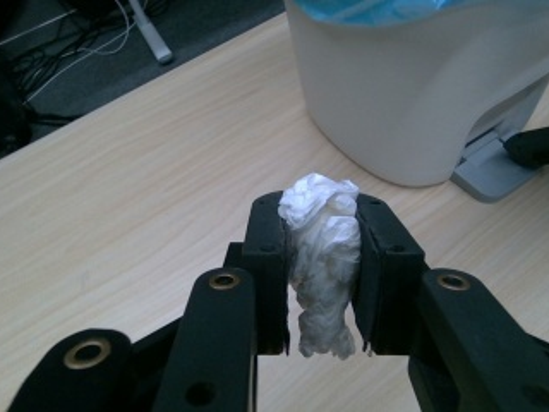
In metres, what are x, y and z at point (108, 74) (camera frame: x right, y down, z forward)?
(-0.727, -0.578, 1.642)

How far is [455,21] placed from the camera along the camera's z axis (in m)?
0.170

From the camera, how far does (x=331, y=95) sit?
0.277 metres

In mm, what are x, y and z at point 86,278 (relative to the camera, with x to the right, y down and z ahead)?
(-152, 59, 303)

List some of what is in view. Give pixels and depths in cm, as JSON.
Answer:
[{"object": "crumpled white tissue wad", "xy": [318, 258], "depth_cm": 9.0}]

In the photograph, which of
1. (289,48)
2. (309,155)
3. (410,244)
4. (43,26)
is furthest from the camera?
(43,26)

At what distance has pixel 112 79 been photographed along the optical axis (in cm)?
161.1

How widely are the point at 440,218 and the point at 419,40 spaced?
0.462 ft

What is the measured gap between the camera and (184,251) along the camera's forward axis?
301 mm

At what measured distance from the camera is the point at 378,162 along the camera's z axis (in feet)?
0.944

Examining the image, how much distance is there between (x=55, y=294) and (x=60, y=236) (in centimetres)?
5.9

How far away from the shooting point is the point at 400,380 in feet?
0.717

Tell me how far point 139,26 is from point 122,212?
171.0cm

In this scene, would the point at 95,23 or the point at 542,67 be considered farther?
the point at 95,23

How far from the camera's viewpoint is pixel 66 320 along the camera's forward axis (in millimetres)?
284

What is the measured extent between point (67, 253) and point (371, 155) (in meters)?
0.268

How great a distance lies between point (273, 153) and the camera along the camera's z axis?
34.7 centimetres

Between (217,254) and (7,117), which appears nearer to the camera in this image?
(217,254)
